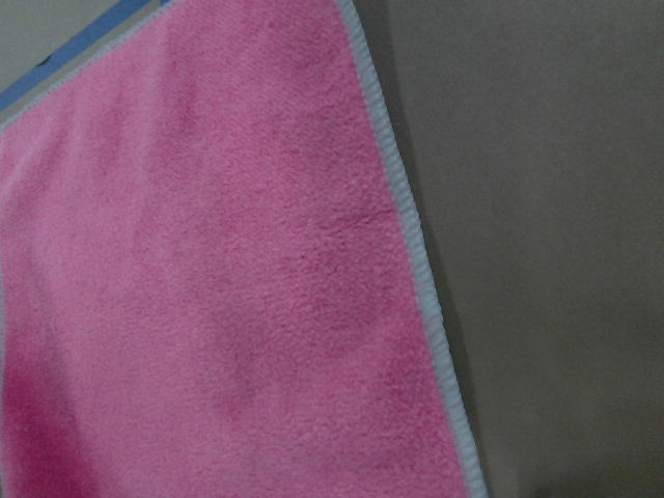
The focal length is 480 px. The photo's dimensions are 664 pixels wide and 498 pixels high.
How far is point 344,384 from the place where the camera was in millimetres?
164

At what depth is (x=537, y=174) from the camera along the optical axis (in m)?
0.136

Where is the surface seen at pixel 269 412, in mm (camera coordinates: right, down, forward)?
(-23, 61, 178)

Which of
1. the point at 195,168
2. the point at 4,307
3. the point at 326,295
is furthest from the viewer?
the point at 4,307

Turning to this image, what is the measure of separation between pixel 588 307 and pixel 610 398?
0.083 feet

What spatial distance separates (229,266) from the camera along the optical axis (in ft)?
0.616

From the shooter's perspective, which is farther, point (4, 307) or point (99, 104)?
point (4, 307)

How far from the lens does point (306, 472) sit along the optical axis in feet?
0.557

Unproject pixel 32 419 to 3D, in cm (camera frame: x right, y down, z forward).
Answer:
(-16.0, 9.2, 25.5)

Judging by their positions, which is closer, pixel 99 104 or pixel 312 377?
pixel 312 377

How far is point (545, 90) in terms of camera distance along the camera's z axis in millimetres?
134

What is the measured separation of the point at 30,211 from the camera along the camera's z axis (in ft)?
0.852

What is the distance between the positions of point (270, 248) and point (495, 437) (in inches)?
3.87

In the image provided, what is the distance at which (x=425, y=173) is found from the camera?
0.501 ft

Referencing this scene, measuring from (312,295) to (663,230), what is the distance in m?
0.106

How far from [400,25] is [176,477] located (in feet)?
0.650

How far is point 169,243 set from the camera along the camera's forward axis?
203 mm

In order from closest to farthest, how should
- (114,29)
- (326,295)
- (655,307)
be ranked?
(655,307) → (326,295) → (114,29)

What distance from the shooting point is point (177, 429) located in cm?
20.3

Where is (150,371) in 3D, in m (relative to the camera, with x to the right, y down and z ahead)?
(-0.080, 0.055, 0.212)

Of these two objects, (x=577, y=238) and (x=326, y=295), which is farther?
(x=326, y=295)

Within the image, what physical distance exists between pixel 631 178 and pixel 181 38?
173 mm
